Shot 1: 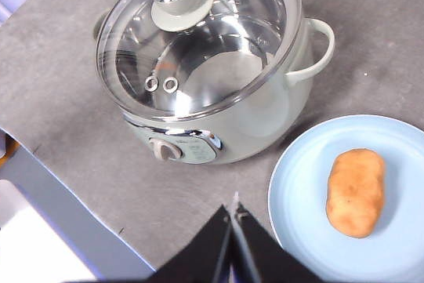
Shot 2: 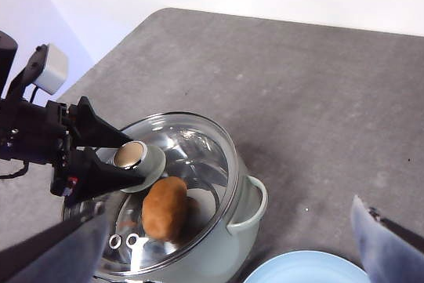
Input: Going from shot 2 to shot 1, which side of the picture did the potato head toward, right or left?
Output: Right
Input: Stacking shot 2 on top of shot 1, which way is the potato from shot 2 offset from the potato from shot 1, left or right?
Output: Left
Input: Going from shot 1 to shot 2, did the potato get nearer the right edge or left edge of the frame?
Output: Left edge
